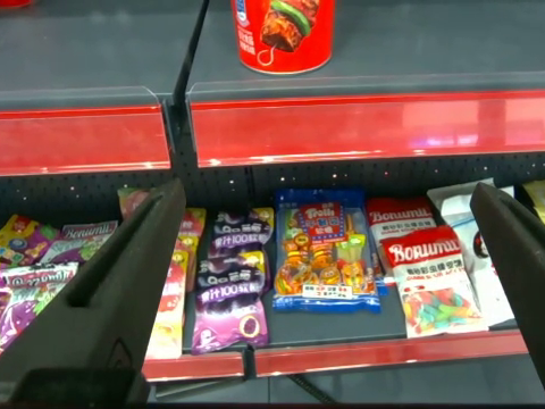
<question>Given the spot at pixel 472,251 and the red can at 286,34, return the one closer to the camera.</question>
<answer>the red can at 286,34</answer>
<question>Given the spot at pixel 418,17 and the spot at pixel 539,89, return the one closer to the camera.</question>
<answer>the spot at pixel 539,89</answer>
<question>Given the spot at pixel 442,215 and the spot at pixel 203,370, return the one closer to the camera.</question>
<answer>the spot at pixel 203,370</answer>
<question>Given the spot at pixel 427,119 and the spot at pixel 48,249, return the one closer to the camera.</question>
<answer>the spot at pixel 427,119</answer>
